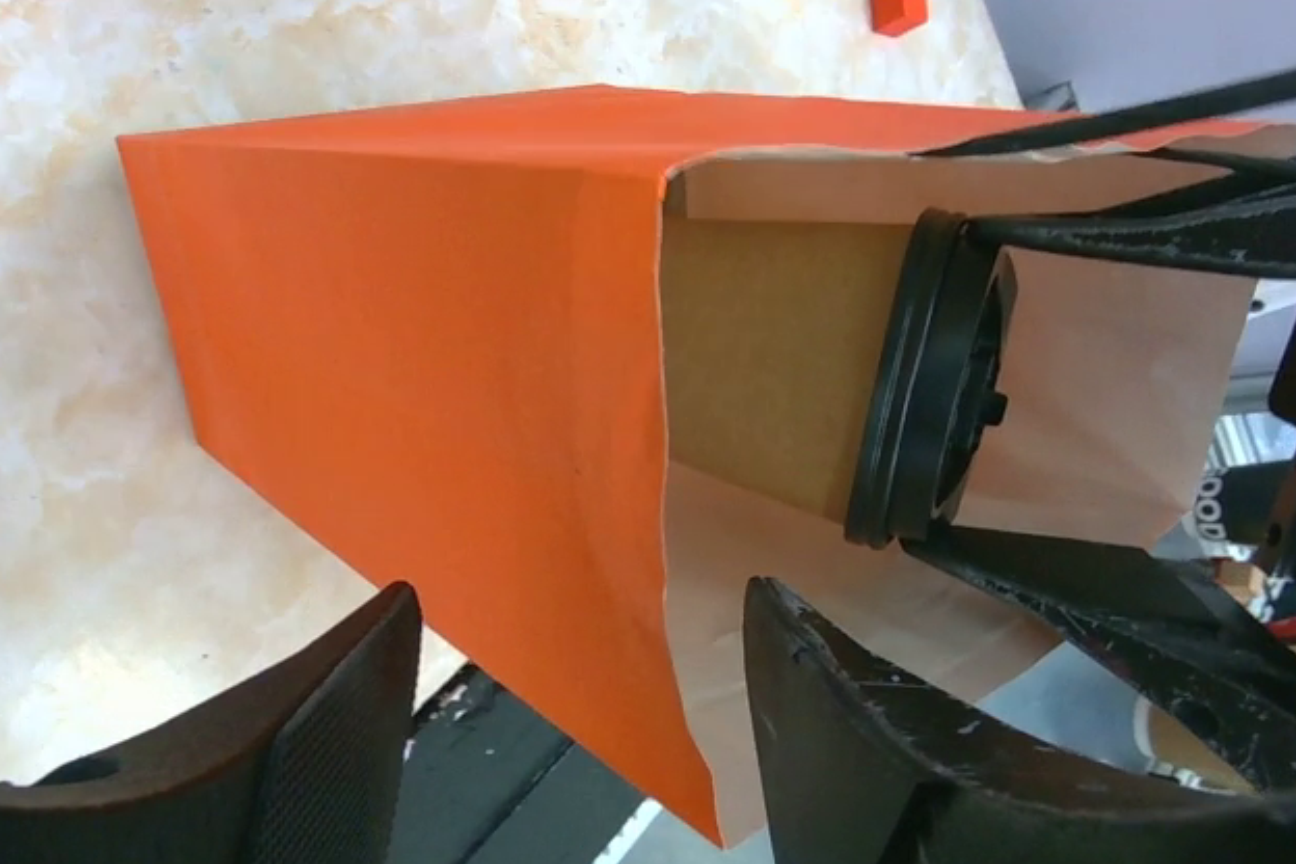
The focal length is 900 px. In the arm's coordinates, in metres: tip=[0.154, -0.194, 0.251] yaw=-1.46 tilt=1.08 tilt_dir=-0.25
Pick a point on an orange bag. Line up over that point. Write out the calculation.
Orange bag: at (403, 250)
Spot straight below the gripper: (581, 600)
Offset right in the image ≈ -0.023 m
Offset up in the image ≈ 0.063 m
Image right, in the arm's axes = (cos(yaw), sin(yaw)) = (cos(-1.46), sin(-1.46)) = (0.111, -0.994)
Image up, in the arm's axes = (-sin(yaw), cos(yaw)) = (0.994, 0.111)
Move = offset right × image right + offset up × image up = -0.023 × (0.111, -0.994) + 0.063 × (0.994, 0.111) = (0.060, 0.030) m
New position = tip + move = (0.154, -0.194) + (0.060, 0.030) = (0.214, -0.164) m
Distance to move = √(0.060² + 0.030²) = 0.067 m
Lined up before moving (within 0.02 m)? 0.067 ≥ 0.02, so no
